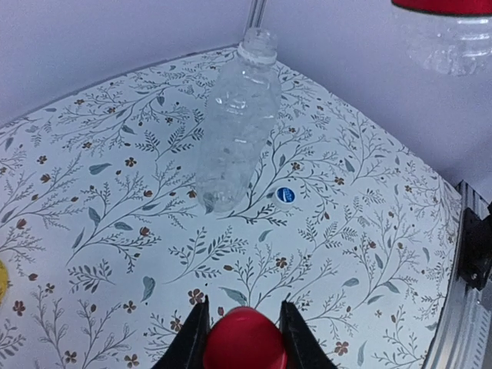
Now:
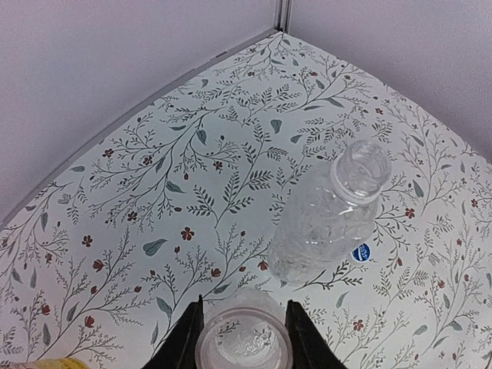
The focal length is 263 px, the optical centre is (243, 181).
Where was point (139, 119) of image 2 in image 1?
[112, 83]
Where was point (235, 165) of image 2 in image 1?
[183, 122]
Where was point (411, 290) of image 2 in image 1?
[339, 243]
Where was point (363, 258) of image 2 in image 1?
[287, 200]
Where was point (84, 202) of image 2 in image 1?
[49, 132]
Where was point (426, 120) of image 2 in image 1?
[364, 122]
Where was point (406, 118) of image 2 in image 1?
[345, 117]
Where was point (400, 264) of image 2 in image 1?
[327, 218]
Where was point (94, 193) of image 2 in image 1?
[59, 127]
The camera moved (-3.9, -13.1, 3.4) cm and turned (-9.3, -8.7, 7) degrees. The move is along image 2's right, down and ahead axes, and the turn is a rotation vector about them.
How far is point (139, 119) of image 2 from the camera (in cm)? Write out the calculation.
Same point in image 1: (112, 83)
Lens distortion: too large to triangulate
Depth by eye: about 41.7 cm
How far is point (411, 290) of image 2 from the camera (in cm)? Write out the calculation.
Same point in image 1: (339, 243)
Lens distortion: too large to triangulate
Depth by eye: about 27.2 cm
